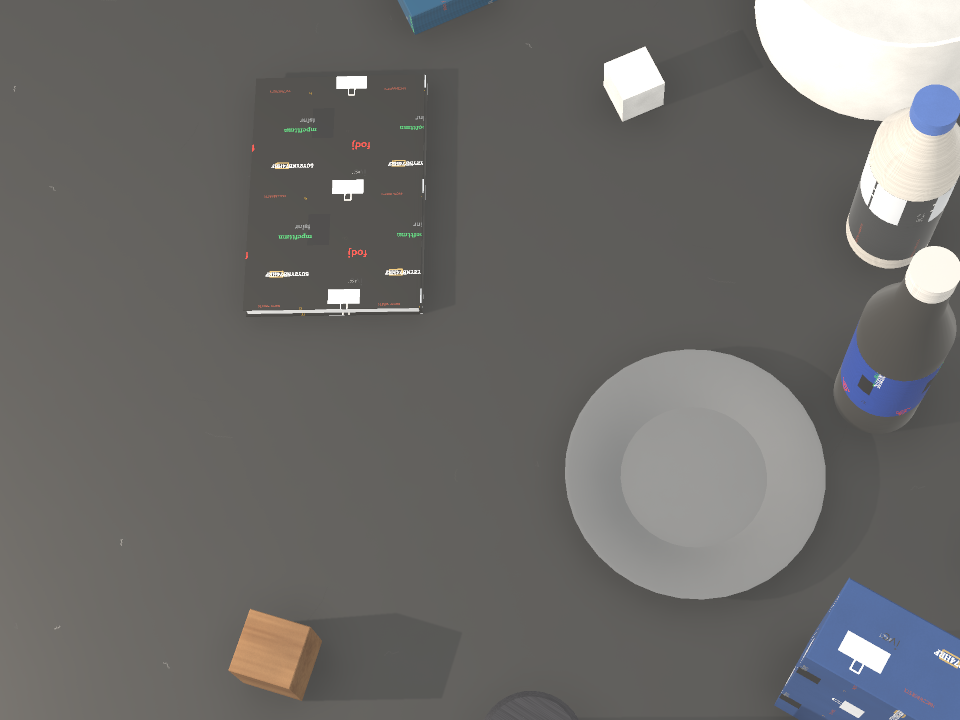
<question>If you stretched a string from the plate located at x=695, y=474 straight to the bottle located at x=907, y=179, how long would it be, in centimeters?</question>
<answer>25.2 cm</answer>
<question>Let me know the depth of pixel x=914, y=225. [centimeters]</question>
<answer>119.0 cm</answer>
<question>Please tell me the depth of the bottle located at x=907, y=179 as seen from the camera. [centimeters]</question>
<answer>113.3 cm</answer>
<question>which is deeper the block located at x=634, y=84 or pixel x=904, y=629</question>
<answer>The block located at x=634, y=84</answer>
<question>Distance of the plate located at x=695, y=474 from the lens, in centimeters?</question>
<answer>121.5 cm</answer>
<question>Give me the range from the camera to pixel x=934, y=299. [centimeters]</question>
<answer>101.9 cm</answer>
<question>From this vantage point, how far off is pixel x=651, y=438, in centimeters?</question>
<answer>122.6 cm</answer>
